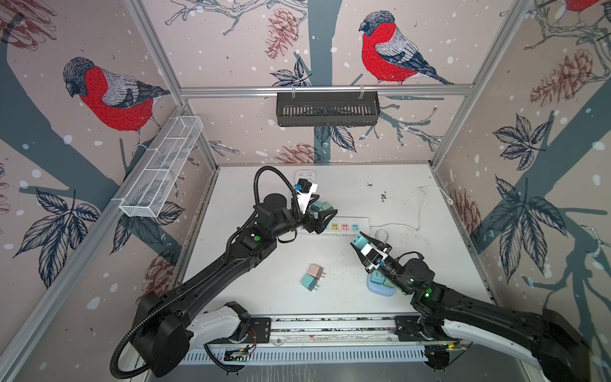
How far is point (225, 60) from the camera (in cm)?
88.0
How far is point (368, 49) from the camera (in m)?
0.861
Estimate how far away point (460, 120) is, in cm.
103.8
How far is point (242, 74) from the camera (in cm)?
91.6
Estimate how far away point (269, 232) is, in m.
0.575
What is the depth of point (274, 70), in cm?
91.5
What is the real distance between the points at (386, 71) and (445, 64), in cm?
22.1
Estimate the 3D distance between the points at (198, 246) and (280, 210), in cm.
60.2
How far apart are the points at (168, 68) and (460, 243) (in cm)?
132.6
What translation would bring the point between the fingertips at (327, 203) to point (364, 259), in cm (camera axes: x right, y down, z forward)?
10.5, 15.8, -4.5
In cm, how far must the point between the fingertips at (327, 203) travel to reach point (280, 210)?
20.5
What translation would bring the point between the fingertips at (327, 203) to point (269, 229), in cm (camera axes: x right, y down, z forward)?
-15.1, 4.8, -15.4
